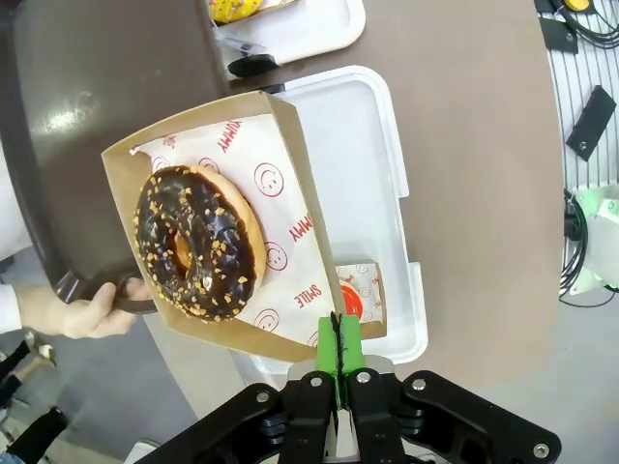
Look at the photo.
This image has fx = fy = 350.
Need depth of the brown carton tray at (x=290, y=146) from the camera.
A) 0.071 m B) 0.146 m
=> B
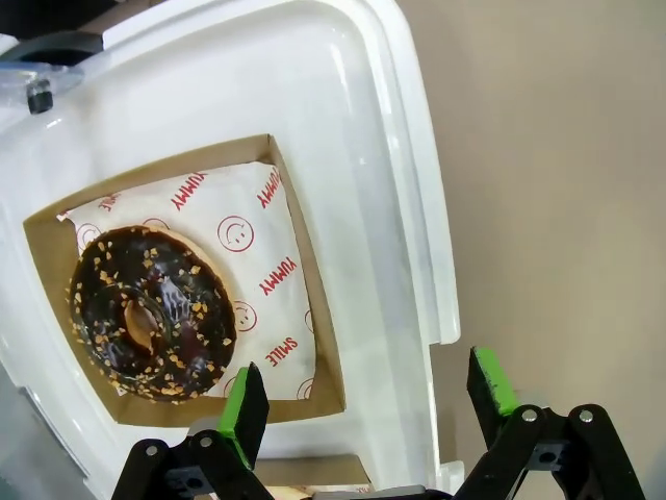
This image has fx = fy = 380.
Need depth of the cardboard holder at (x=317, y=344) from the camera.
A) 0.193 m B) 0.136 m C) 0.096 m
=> A
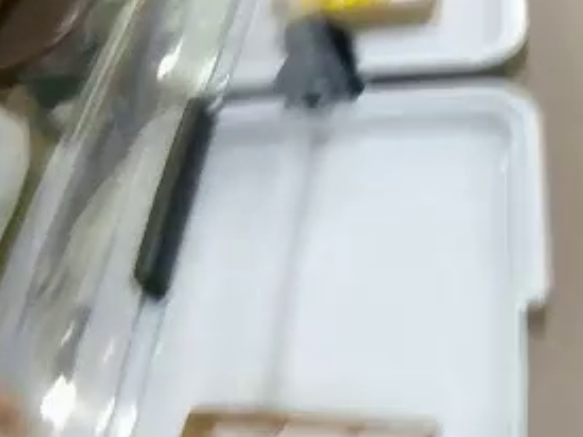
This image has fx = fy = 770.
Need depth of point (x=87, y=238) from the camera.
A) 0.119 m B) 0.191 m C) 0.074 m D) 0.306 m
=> D
